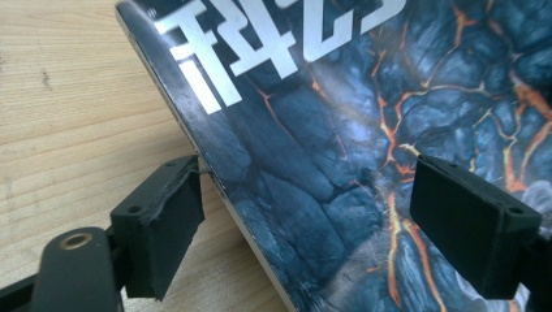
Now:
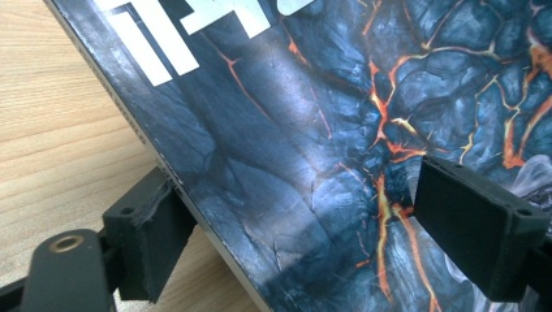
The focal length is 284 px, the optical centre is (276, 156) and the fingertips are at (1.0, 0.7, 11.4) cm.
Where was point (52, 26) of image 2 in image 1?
[111, 25]
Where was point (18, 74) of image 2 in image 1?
[84, 69]
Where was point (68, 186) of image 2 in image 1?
[126, 170]
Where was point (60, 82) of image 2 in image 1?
[119, 76]
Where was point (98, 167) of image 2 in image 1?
[151, 153]
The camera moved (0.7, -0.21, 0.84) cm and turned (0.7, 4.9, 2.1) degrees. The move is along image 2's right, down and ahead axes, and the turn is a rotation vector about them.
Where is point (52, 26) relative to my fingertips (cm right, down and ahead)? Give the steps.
In image 1: (111, 25)
Lens distortion: small
Corrected for the turn = (111, 25) rotated by (-0.7, -4.9, -2.1) degrees = (73, 29)
Shift in x = 73 - 52 = 21 px
Pixels from centre = 73 - 276 = -203 px
Depth = (focal length × move right - pixels from centre × move ahead) / shift = (284 × 0.7 - (-203) × 0.84) / 21 = (198.8 - (-170.52)) / 21 = 369.32 / 21 = 17.6 cm
Right of the camera = (x - centre x) × depth / focal length = (52 - 276) × 17.6 / 284 = -13.9 cm
Down from the camera = (y - centre y) × depth / focal length = (26 - 156) × 17.6 / 284 = -8.1 cm
Offset = (right, down, depth) - fingertips = (-13.9, -8.1, 17.6) - (1.0, 0.7, 11.4) = (-14.9, -8.8, 6.2) cm
Between the fingers? no
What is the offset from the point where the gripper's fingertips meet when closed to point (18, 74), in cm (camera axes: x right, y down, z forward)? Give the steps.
In image 1: (84, 69)
Lens distortion: small
Corrected for the turn = (84, 69) rotated by (-0.7, -4.9, -2.1) degrees = (44, 75)
Shift in x = 44 - 18 = 26 px
Pixels from centre = 44 - 276 = -232 px
Depth = (focal length × move right - pixels from centre × move ahead) / shift = (284 × 0.7 - (-232) × 0.84) / 26 = (198.8 - (-194.88)) / 26 = 393.68 / 26 = 15.1 cm
Right of the camera = (x - centre x) × depth / focal length = (18 - 276) × 15.1 / 284 = -13.7 cm
Down from the camera = (y - centre y) × depth / focal length = (74 - 156) × 15.1 / 284 = -4.4 cm
Offset = (right, down, depth) - fingertips = (-13.7, -4.4, 15.1) - (1.0, 0.7, 11.4) = (-14.7, -5.1, 3.7) cm
Between the fingers? no
